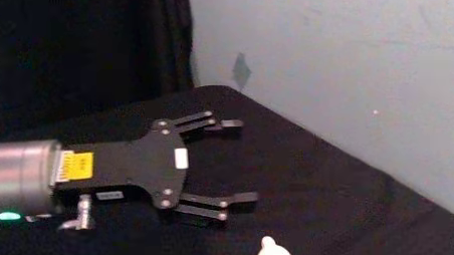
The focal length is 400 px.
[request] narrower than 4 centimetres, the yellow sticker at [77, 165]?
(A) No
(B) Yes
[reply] (B) Yes
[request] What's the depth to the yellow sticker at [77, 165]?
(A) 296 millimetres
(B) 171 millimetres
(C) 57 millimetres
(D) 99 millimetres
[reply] (A) 296 millimetres
